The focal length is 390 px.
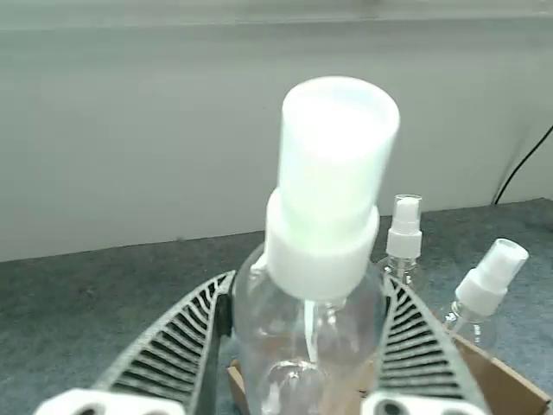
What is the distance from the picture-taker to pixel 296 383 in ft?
0.359

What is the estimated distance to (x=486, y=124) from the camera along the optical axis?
1.526ft

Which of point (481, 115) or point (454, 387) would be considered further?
point (481, 115)

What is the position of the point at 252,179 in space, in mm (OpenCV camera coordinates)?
(-38, -33, 449)

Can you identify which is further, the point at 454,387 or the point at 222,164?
the point at 222,164

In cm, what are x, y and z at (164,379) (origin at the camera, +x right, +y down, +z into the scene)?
(-2.5, 3.6, 8.2)

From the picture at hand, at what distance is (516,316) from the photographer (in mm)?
362

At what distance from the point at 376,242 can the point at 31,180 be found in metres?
0.382

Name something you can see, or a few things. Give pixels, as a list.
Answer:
- clear plastic bottle [307, 347]

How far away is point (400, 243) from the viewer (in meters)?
0.264

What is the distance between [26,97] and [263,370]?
37.6 centimetres

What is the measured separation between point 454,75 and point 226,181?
27.5 centimetres

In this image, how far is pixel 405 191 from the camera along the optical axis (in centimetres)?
49.5

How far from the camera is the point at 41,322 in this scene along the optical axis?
0.366 meters

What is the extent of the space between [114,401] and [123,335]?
31.5cm

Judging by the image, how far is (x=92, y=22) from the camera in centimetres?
32.6

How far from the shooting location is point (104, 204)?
1.421 ft

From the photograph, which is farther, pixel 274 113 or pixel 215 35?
pixel 274 113
